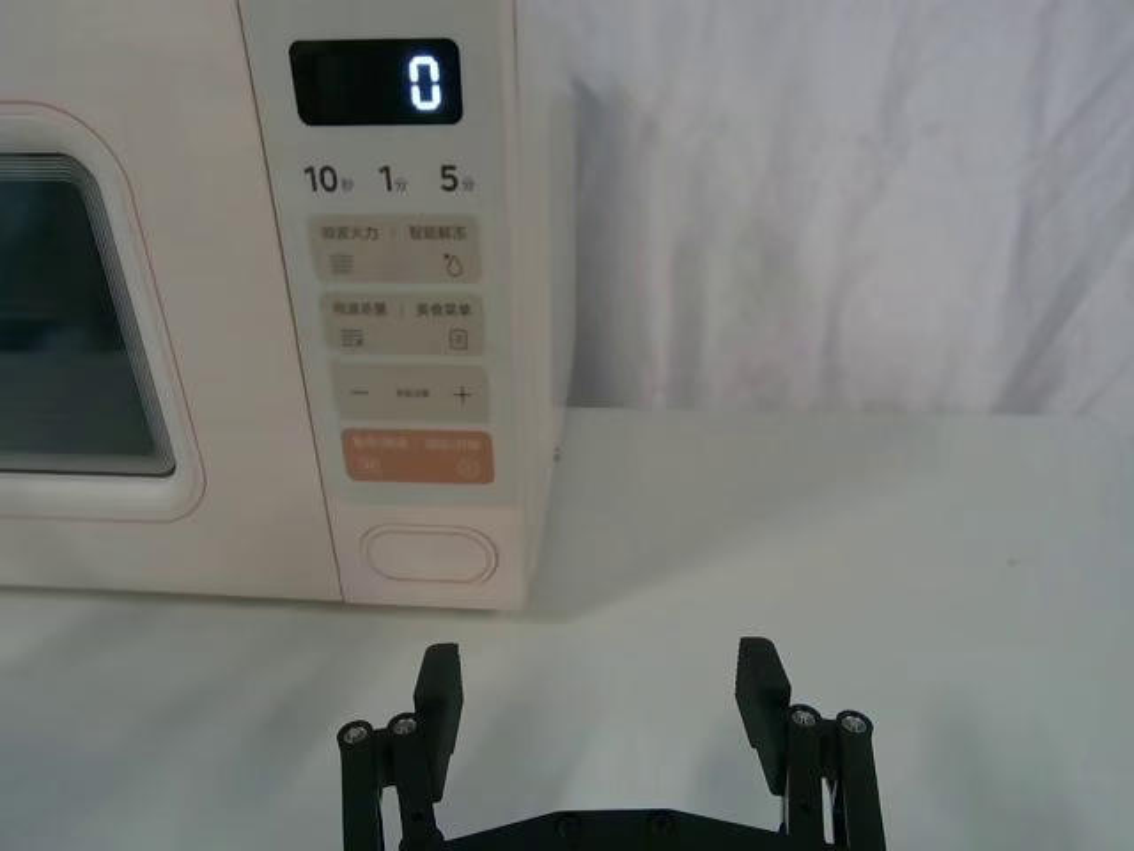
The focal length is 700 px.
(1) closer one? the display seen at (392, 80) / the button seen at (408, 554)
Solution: The display is the nearer one.
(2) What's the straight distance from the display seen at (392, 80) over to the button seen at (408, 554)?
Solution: Estimated: 178mm.
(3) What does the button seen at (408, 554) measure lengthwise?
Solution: Around 57mm long.
